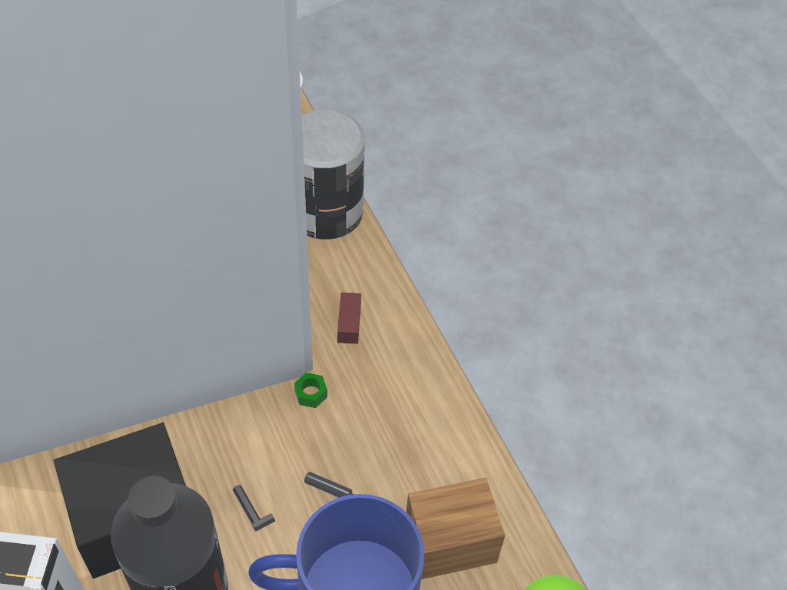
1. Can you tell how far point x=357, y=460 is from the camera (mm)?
It's roughly 898 millimetres from the lens.
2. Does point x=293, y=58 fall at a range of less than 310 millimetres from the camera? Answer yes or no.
no
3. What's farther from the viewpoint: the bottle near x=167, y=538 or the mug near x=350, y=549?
The mug is deeper.
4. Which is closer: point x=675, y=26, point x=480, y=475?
I'd say point x=480, y=475.
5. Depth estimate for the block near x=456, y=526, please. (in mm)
809 millimetres.
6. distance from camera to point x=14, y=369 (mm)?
Roughly 794 millimetres from the viewpoint.
